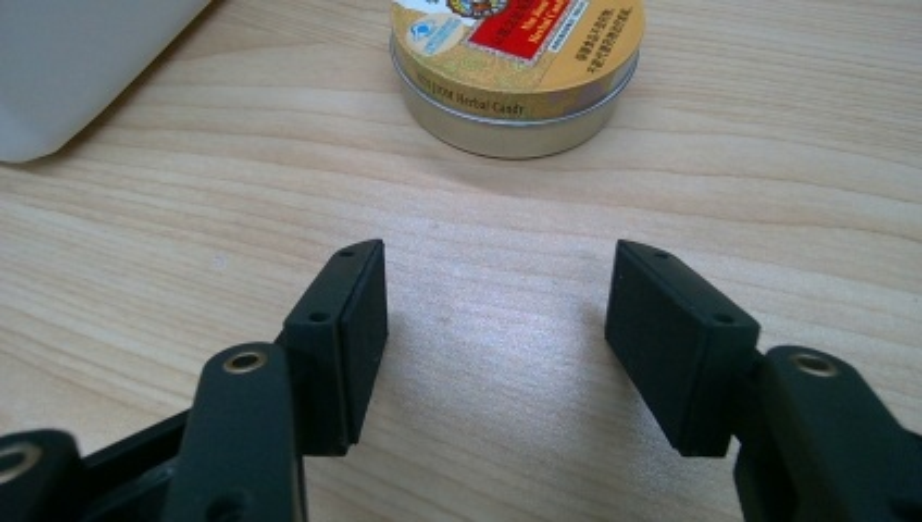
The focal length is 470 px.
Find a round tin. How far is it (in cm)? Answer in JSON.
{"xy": [516, 68], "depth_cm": 11.7}
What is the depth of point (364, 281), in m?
0.079
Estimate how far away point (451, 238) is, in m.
0.122
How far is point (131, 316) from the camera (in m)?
0.112
